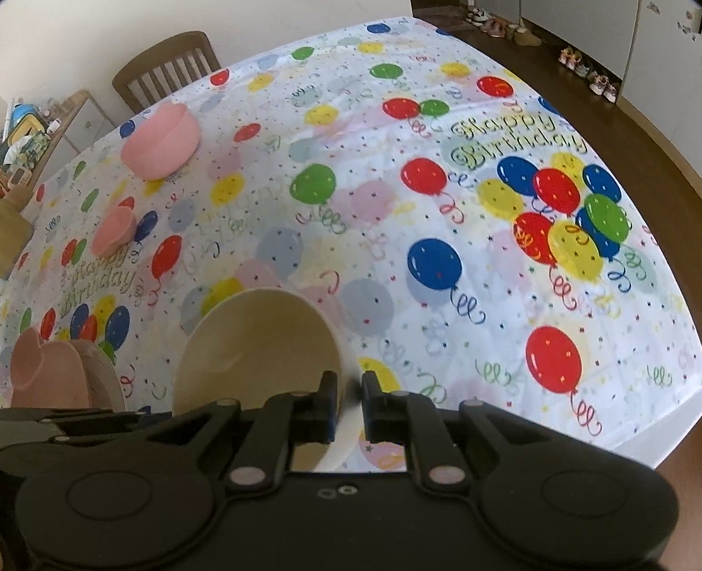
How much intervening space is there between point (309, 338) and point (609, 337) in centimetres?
21.0

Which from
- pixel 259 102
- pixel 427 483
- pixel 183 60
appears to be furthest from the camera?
pixel 183 60

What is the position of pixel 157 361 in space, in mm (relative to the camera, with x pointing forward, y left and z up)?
(259, 172, -65)

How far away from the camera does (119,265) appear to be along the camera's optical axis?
328 millimetres

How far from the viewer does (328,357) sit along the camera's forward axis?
0.525 ft

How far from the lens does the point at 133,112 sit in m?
1.044

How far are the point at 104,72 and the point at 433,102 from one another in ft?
4.270

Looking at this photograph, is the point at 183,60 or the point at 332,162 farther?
the point at 183,60

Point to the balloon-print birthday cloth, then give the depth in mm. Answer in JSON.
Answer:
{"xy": [470, 308], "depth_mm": 226}

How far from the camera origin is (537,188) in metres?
0.260

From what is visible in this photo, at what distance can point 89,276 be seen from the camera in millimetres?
339

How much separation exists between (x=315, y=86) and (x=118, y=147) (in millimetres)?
398

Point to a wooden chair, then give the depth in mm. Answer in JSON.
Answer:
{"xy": [167, 69], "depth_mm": 938}

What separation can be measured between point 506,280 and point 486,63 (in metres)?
0.344

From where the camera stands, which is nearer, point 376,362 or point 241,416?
point 241,416

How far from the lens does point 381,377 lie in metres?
0.218

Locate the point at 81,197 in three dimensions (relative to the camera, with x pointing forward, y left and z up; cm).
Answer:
(44.5, 47.8, 16.3)

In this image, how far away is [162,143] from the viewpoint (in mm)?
337

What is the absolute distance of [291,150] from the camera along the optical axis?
0.344m
